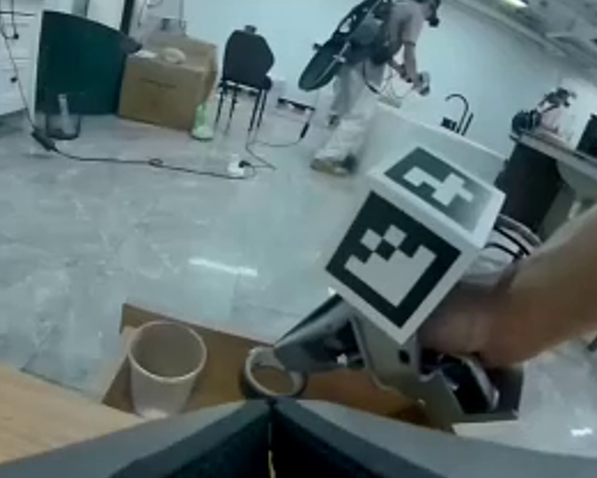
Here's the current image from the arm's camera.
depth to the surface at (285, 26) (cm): 450.3
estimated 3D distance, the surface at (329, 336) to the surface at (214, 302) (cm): 78.6
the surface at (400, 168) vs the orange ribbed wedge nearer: Not visible
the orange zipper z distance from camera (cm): Not in frame
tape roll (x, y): (276, 378)
